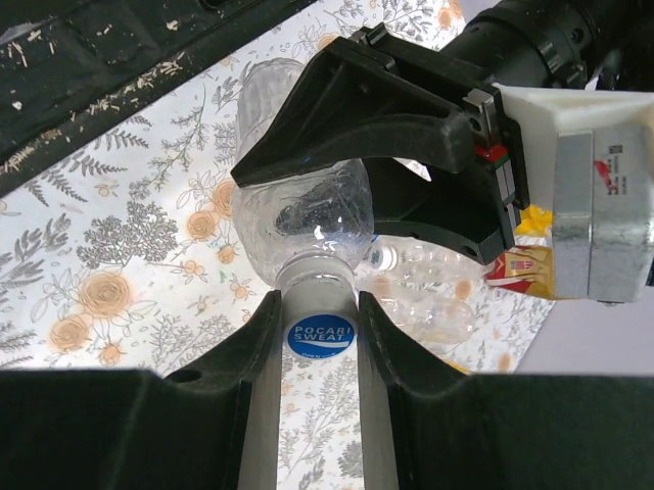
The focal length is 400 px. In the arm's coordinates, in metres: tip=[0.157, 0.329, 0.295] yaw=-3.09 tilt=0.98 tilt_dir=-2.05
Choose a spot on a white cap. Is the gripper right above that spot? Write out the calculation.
White cap: pixel (319, 296)
Going straight down, the gripper lands at: (323, 301)
Gap right in the image: about -0.006 m
Gap up in the image: about 0.003 m
Image right, in the arm's axes = (cos(yaw), sin(yaw)) = (cos(-3.09), sin(-3.09)) = (-0.999, -0.052)
Image up, in the arm's axes = (-sin(yaw), cos(yaw)) = (0.052, -0.999)
Move = gap right * image right + gap up * image up = -0.006 * (-0.999, -0.052) + 0.003 * (0.052, -0.999) = (0.006, -0.003) m
Target = tip + move = (0.157, 0.329) + (0.006, -0.003) = (0.163, 0.326) m
Distance to move = sqrt(0.006^2 + (-0.003)^2) = 0.007 m
Lined up (within 0.02 m)? 0.007 < 0.02, so yes
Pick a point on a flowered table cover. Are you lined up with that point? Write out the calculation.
Flowered table cover: pixel (126, 271)
Going straight down, the gripper lands at: (323, 301)
Gap right in the image: about -0.018 m
Gap up in the image: about -0.015 m (measured parallel to the ground, though from here the point appears above the landing spot)
Image right, in the arm's axes = (cos(yaw), sin(yaw)) = (cos(-3.09), sin(-3.09)) = (-0.999, -0.052)
Image up, in the arm's axes = (-sin(yaw), cos(yaw)) = (0.052, -0.999)
Move = gap right * image right + gap up * image up = -0.018 * (-0.999, -0.052) + (-0.015) * (0.052, -0.999) = (0.017, 0.016) m
Target = tip + move = (0.157, 0.329) + (0.017, 0.016) = (0.174, 0.345) m
Distance to move = sqrt(0.017^2 + 0.016^2) = 0.023 m
Lined up (within 0.02 m)? 0.023 >= 0.02, so no
